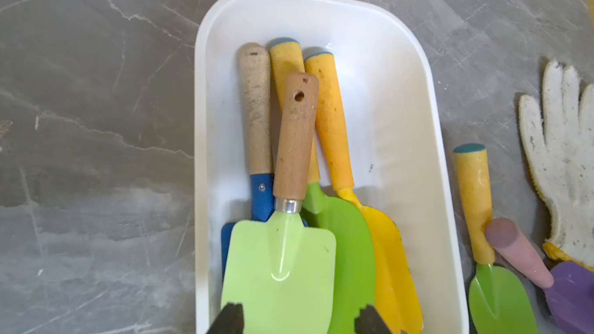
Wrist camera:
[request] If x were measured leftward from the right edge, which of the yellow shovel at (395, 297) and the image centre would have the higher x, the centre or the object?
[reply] the centre
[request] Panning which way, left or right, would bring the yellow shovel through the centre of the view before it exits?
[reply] right
